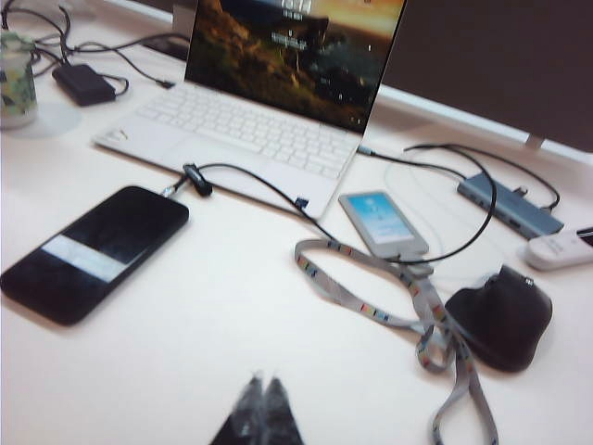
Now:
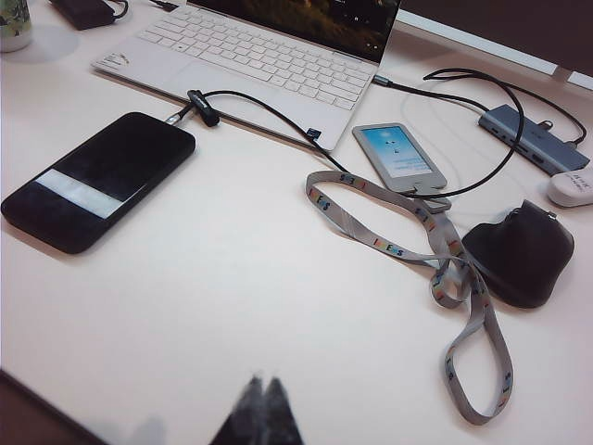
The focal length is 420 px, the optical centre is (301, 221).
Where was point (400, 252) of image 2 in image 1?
[386, 318]
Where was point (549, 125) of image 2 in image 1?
[524, 192]
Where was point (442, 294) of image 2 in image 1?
[427, 360]
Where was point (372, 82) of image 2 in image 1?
[357, 151]
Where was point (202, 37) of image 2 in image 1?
[198, 113]
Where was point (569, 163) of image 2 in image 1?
[544, 228]
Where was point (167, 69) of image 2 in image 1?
[164, 143]
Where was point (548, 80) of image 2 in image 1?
[522, 148]
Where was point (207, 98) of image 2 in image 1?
[201, 171]
